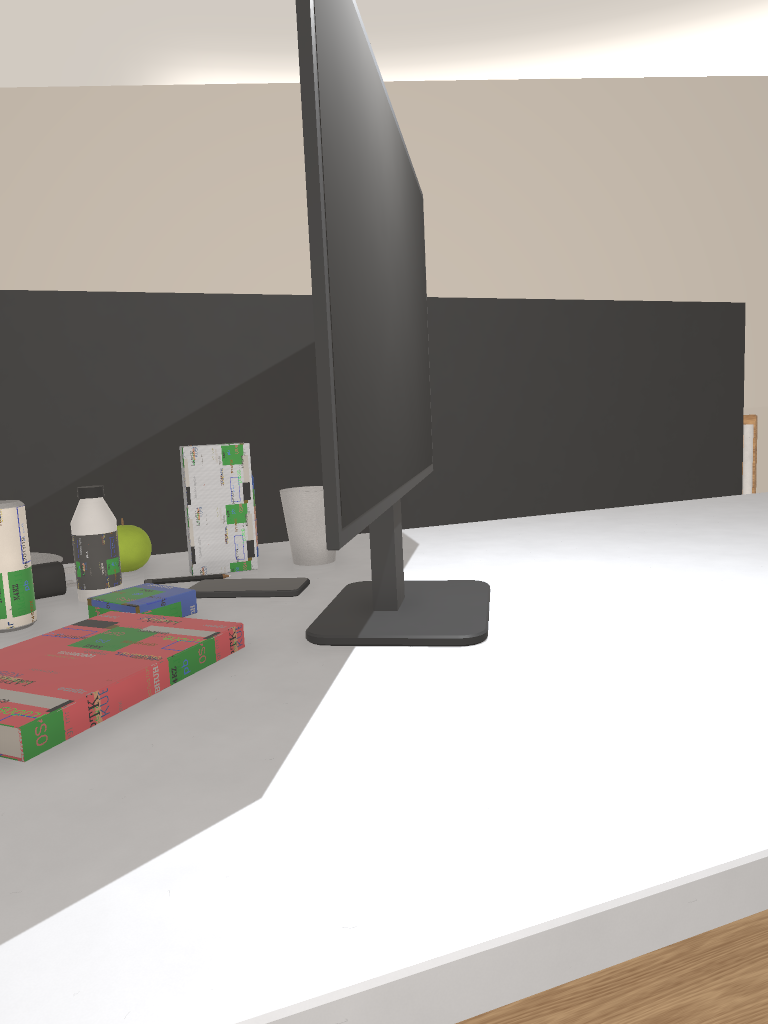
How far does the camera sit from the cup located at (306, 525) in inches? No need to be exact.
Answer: 39 in.
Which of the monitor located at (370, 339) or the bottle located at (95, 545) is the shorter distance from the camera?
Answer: The monitor.
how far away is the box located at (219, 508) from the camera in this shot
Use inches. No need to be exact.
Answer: 39 in.
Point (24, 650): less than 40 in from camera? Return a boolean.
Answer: True
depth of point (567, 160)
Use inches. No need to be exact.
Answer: 139 in.
